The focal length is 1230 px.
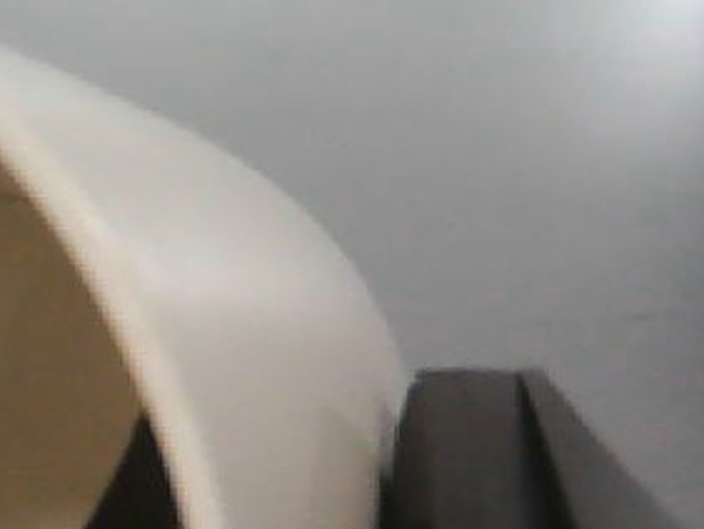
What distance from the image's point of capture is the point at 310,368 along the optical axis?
97 millimetres

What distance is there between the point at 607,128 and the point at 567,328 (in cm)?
33.7

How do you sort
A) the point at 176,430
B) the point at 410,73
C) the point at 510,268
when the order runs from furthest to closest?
the point at 410,73 > the point at 510,268 > the point at 176,430

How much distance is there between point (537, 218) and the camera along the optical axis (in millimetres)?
1493

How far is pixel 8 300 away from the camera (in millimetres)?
158

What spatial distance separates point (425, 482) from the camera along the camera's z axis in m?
0.101

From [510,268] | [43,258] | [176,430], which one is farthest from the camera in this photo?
[510,268]

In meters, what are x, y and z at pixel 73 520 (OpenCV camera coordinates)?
(-0.035, 0.032, 0.159)

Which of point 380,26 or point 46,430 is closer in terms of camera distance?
point 46,430

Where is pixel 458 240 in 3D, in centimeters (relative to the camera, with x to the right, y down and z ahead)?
(12.6, -2.9, 147.1)

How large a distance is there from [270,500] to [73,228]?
2.2cm

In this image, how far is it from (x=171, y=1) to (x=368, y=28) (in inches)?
11.75

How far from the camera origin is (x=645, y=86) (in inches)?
64.90

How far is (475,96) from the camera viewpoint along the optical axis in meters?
1.636

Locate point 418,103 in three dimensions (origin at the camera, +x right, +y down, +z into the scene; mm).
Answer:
(89, -215, 1630)

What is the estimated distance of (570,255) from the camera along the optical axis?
1452 millimetres

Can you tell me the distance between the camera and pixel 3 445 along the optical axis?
0.523 feet

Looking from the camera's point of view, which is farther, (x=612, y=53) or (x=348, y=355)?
(x=612, y=53)

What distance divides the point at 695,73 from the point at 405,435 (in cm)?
164.5

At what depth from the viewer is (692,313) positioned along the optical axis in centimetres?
139.6

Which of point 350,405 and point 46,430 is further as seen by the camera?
point 46,430

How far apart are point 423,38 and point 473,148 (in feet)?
0.759

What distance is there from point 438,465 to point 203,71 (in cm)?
161.2
